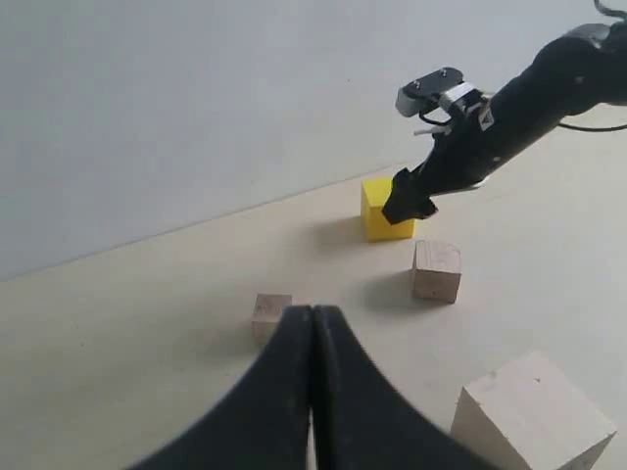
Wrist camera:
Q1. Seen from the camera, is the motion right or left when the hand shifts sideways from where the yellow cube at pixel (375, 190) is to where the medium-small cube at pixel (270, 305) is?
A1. Left

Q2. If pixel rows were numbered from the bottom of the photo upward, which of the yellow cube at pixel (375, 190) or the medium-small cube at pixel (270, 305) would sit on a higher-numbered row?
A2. The yellow cube

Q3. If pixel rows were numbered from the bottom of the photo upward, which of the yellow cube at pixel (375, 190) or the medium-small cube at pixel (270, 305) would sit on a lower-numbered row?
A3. The medium-small cube

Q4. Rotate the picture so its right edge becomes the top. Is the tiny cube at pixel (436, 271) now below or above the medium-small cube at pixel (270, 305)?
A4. Above

